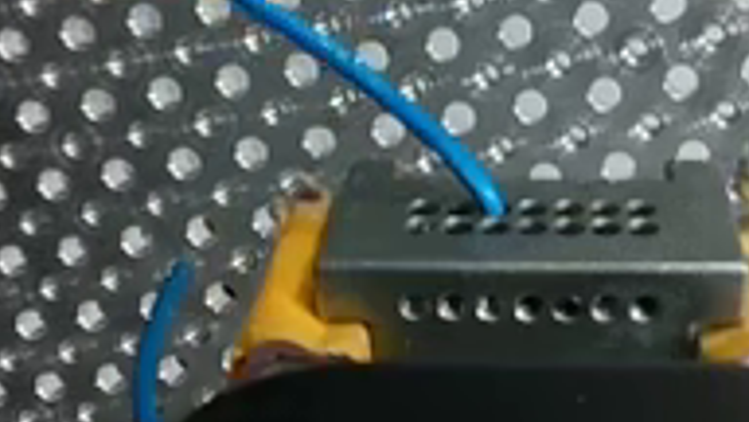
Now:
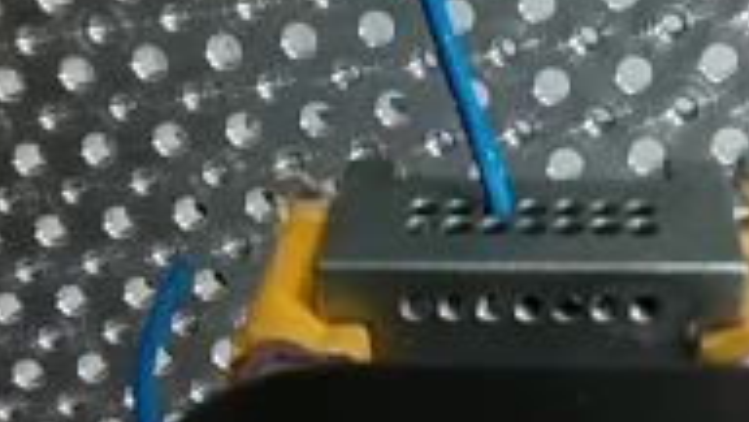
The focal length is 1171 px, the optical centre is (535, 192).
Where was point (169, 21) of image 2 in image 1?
[115, 67]
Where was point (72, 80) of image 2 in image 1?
[28, 121]
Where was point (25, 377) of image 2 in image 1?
out of view
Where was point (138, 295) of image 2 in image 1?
[92, 315]
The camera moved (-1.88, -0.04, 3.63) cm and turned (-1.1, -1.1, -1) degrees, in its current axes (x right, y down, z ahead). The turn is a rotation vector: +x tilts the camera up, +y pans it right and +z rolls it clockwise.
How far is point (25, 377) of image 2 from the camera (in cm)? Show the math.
In image 1: out of view, so can't triangulate
Depth ~ 33.2 cm
